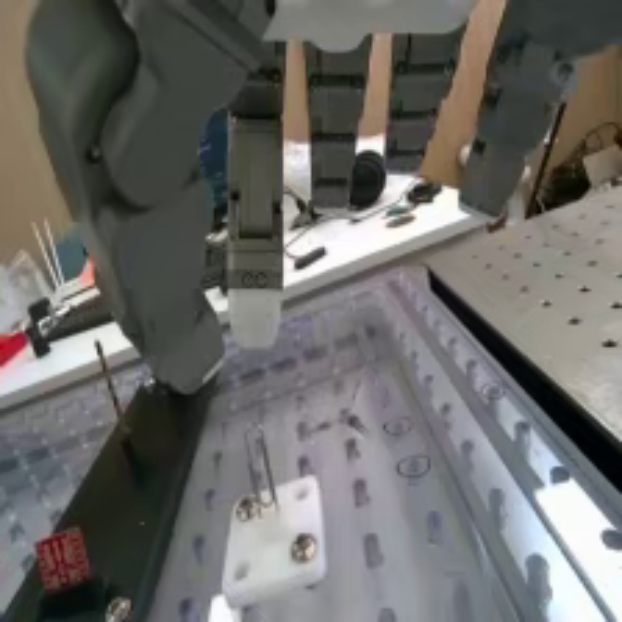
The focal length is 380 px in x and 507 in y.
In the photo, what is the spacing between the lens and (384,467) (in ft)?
0.57

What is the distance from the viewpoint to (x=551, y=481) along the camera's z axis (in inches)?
5.62

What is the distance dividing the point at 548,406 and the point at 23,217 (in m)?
3.23

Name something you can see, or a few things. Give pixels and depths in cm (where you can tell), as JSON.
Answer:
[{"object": "paper clip", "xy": [259, 465]}, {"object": "white mount", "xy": [276, 545], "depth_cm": 14.8}]

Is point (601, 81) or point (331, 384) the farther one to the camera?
point (601, 81)

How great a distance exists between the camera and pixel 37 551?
155mm

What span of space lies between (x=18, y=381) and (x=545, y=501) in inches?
32.70

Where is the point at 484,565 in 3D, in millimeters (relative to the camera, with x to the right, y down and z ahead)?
(57, 65, 127)

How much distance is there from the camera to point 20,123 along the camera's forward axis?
8.090 feet

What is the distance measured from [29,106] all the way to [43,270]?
81.7cm

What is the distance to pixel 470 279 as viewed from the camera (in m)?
0.30

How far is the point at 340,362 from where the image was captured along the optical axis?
0.26 m

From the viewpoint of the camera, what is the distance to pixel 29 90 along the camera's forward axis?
2429mm

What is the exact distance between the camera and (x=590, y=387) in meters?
0.17

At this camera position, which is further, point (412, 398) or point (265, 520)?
point (412, 398)

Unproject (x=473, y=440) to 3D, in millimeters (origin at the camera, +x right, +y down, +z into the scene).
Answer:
(71, 44, 170)

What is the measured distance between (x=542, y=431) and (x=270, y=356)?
7.63 inches

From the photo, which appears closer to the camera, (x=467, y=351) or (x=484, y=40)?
(x=467, y=351)
